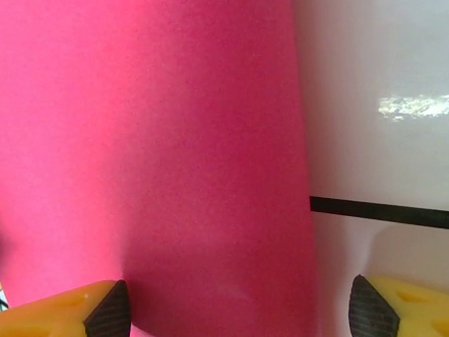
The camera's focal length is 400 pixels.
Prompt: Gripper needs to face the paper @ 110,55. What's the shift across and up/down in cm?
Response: left 3, then up 5

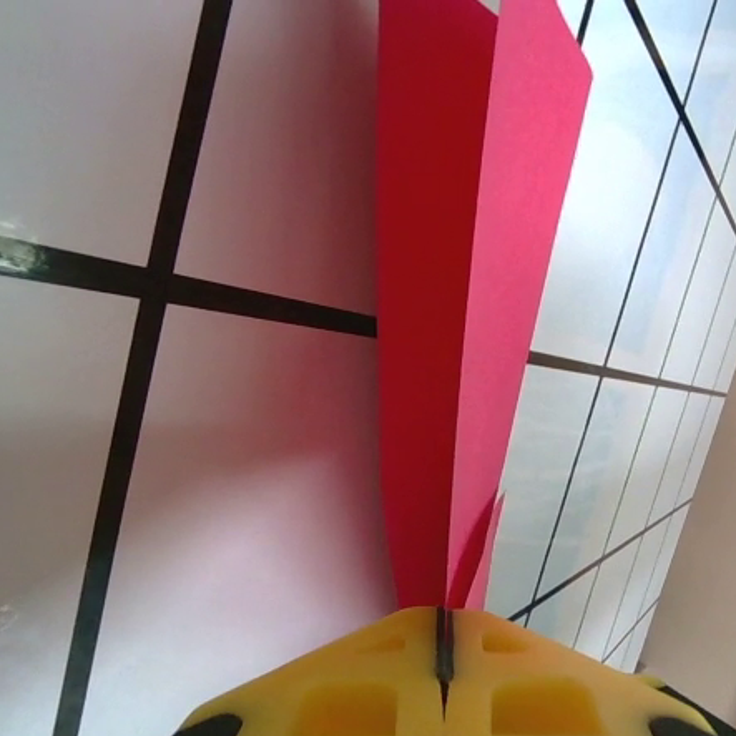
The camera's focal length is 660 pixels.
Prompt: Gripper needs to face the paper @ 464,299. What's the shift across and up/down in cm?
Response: right 0, then up 4

